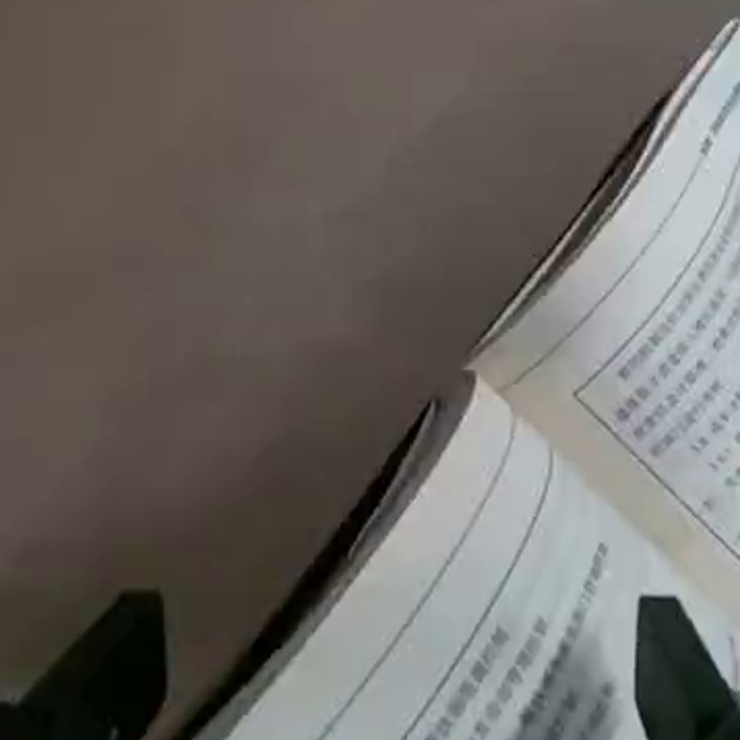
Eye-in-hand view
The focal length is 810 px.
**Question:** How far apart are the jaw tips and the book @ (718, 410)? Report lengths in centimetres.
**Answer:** About 9.4 cm.

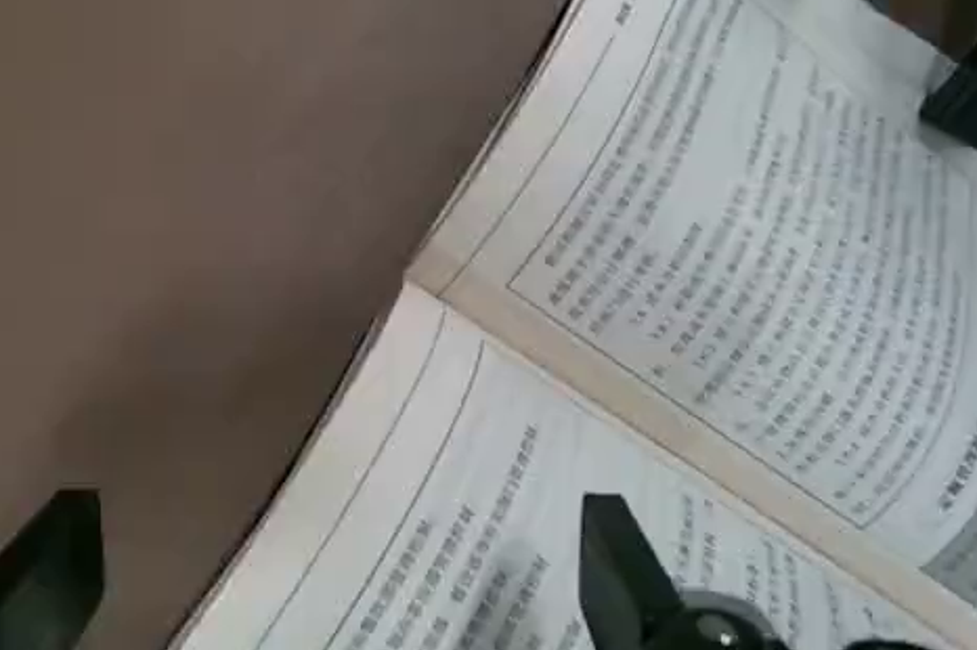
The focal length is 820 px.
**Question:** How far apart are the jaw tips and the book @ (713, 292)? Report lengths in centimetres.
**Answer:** About 11.1 cm.

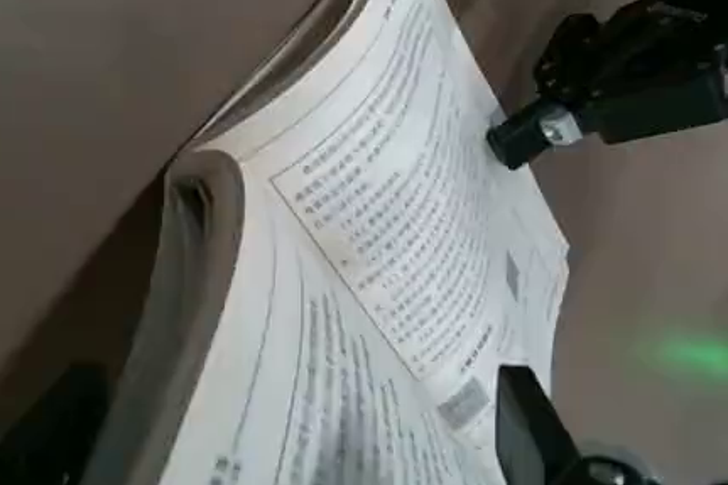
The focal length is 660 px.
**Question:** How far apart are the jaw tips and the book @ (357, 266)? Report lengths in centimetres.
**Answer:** About 8.8 cm.

